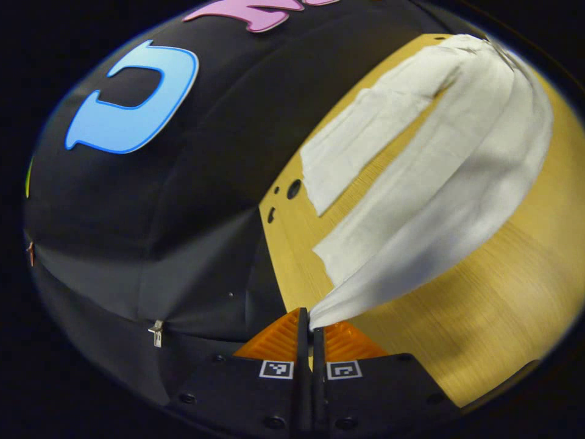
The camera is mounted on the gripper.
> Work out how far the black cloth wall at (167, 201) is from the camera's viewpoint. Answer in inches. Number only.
17.3
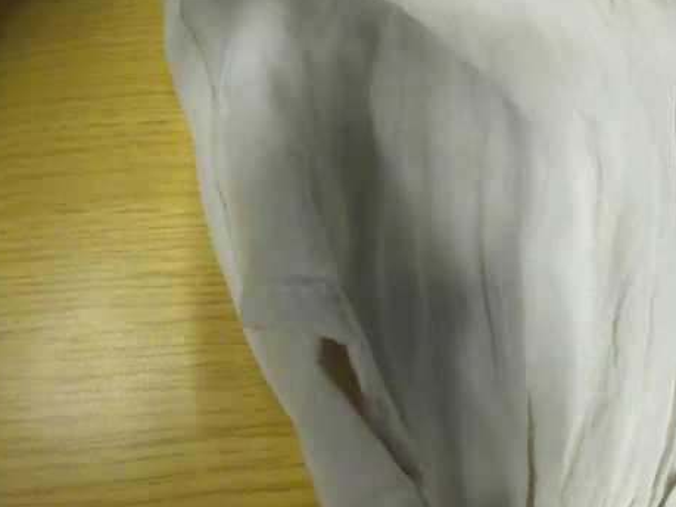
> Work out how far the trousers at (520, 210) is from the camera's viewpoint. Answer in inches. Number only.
5.4
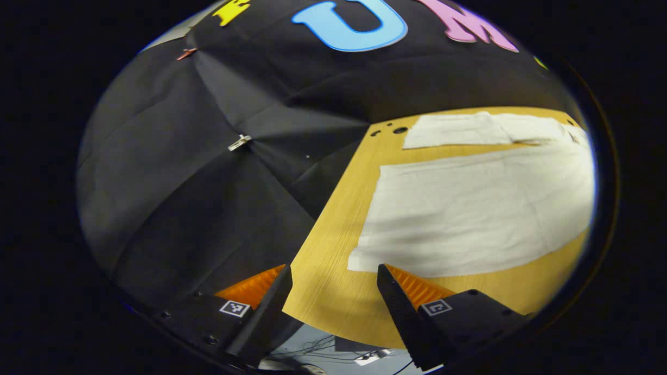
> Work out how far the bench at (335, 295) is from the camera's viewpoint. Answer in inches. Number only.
8.2
